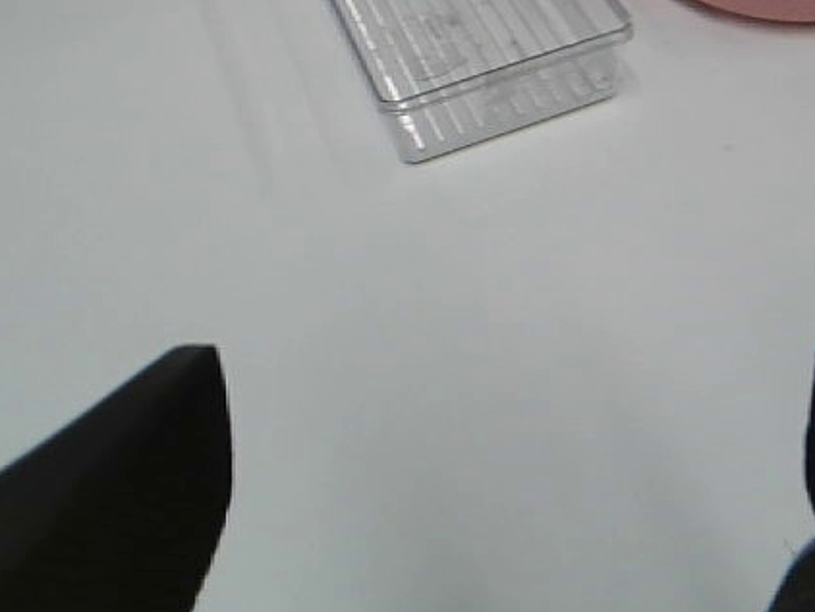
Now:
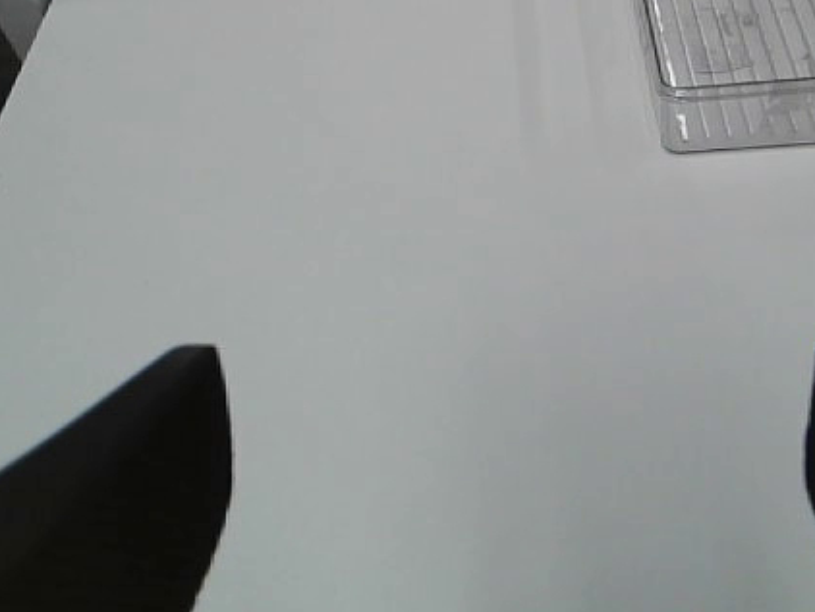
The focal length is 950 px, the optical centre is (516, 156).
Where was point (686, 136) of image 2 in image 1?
[421, 144]
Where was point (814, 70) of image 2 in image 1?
[522, 53]
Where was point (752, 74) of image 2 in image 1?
[467, 70]
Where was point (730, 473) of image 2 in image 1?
[540, 453]
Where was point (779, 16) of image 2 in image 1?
[478, 10]
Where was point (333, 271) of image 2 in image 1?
[86, 385]
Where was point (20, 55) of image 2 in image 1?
out of view
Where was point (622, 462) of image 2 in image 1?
[437, 478]
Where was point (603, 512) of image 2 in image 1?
[431, 533]
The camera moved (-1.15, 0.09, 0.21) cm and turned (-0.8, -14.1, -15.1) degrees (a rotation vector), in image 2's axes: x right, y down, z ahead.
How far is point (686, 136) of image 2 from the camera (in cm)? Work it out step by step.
Same point in image 1: (421, 144)
Lens distortion: small
Corrected for the turn = (421, 144) rotated by (0.8, 14.1, 15.1) degrees = (662, 137)
Parallax in x = 662 − 686 = -24 px
Pixels from centre = 662 − 516 = 146 px
Depth = (focal length × move right − pixels from centre × move ahead) ÷ parallax = (950 × (-1.15) − 146 × 0.21) ÷ (-24) = (-1092.5 − 30.66) ÷ (-24) = -1123.16 ÷ (-24) = 46.8 cm
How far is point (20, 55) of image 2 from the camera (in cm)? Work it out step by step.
Same point in image 1: out of view, so can't triangulate
Depth by eye ≈ 59.1 cm
